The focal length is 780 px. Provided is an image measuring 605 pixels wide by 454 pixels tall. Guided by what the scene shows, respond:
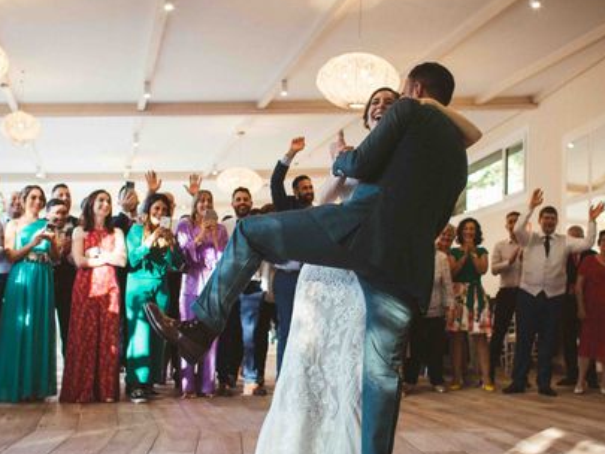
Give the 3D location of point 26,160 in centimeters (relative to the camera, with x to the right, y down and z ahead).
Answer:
(-538, -129, 1512)

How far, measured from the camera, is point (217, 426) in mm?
3989

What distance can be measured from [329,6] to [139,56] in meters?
2.62

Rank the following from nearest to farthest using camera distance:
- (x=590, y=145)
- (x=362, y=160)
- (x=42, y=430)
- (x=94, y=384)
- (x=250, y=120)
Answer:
(x=362, y=160), (x=42, y=430), (x=94, y=384), (x=590, y=145), (x=250, y=120)

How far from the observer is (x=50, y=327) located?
16.4ft

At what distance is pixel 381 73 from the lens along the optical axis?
22.2 feet

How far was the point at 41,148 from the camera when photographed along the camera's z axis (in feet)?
46.3

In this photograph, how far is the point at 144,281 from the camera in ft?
17.3

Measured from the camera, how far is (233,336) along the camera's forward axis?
612 centimetres

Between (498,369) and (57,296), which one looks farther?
(498,369)

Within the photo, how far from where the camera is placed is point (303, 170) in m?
16.7

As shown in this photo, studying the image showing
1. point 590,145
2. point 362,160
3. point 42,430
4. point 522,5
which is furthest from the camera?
point 590,145

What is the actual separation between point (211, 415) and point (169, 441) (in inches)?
38.7

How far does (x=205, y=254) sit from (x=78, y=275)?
3.29 ft

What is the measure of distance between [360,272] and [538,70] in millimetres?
7636

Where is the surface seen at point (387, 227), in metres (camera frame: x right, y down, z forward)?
(0.24, 0.00, 2.17)

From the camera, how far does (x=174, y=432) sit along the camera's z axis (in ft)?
12.3

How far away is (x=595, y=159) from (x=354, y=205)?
711cm

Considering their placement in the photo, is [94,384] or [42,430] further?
[94,384]

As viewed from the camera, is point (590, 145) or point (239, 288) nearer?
point (239, 288)

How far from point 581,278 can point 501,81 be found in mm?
3660

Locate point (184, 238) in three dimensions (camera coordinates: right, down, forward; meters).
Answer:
(-0.86, 0.08, 5.65)

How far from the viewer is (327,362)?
2469 mm
